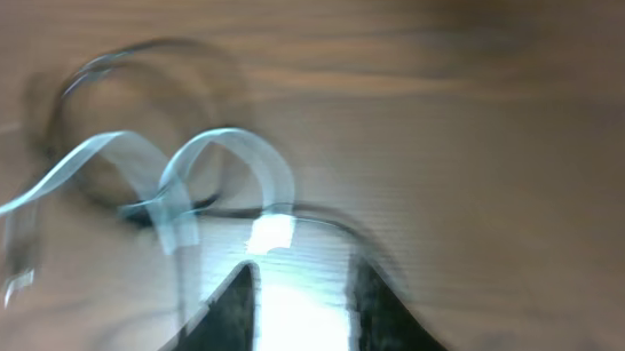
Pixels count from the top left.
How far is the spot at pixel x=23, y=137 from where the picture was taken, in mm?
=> 305 mm
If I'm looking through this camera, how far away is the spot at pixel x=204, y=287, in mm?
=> 308 mm
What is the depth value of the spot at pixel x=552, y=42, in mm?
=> 278 mm
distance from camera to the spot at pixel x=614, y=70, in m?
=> 0.278 m
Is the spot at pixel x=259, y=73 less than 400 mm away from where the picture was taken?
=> Yep
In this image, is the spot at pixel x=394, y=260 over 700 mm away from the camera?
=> Nope
